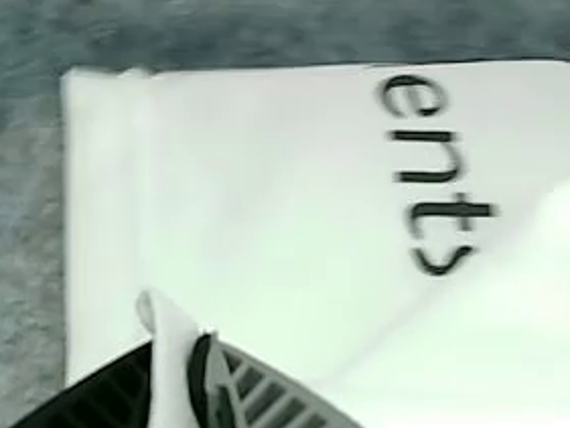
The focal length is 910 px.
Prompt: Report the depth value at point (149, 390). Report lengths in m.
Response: 0.118 m.

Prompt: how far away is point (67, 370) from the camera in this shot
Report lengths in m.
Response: 0.206 m.

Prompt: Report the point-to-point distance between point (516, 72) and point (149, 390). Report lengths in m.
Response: 0.115 m.

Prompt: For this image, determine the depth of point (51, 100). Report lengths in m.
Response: 0.195 m.

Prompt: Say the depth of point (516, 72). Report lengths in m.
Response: 0.196 m.

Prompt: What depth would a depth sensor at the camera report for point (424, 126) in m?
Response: 0.190 m.

